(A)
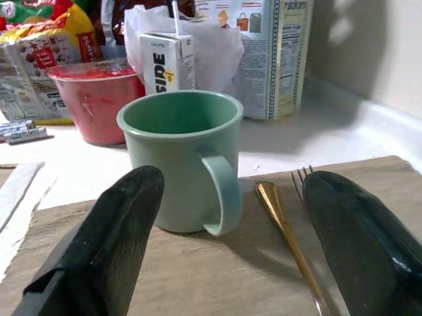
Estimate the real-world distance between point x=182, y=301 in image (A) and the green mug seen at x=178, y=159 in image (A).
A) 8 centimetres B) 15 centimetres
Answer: A
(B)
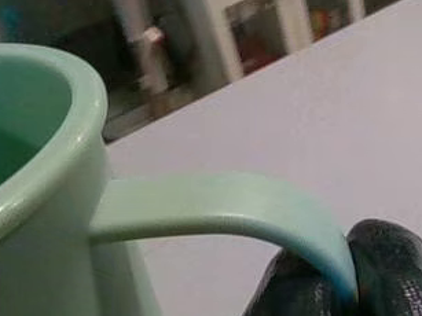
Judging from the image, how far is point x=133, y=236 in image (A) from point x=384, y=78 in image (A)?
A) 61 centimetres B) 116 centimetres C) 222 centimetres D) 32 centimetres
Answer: D
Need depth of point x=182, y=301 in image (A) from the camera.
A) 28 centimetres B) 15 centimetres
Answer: B
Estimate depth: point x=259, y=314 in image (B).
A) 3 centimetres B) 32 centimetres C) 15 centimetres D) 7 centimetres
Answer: D
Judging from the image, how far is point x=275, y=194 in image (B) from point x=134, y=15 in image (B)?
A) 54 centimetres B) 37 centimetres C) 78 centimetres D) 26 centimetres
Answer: C
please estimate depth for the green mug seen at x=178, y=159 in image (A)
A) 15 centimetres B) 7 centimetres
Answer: A
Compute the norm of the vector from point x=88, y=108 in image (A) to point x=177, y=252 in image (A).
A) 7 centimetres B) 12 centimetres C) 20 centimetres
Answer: C
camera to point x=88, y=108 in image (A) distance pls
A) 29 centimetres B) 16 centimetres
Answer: A
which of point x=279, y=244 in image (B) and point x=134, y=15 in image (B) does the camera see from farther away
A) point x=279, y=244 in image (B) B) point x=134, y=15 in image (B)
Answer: B
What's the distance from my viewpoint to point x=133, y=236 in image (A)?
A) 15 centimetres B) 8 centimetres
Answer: B
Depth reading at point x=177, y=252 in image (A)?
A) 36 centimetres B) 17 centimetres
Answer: B
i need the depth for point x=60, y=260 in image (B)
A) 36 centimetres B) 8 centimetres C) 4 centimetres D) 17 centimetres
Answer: B
